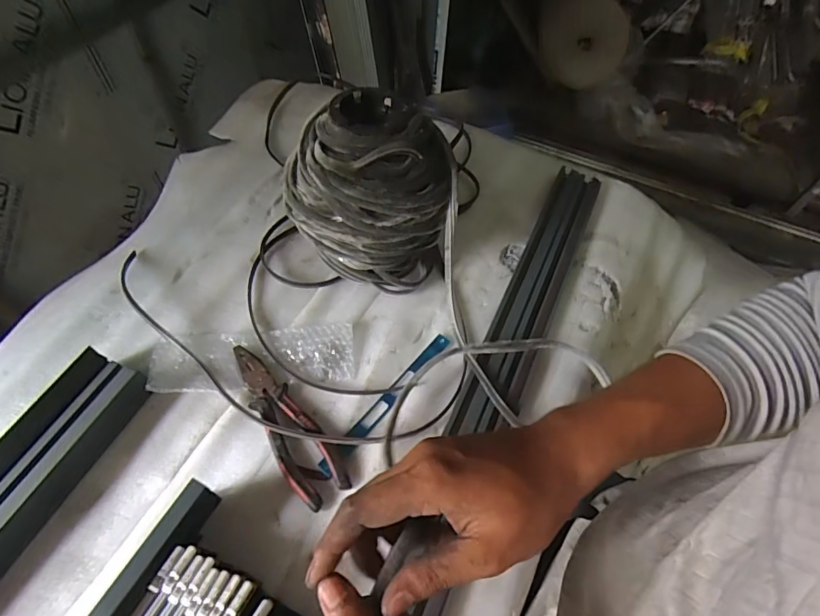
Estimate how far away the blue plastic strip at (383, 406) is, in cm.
53.1
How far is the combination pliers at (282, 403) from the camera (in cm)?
51.1
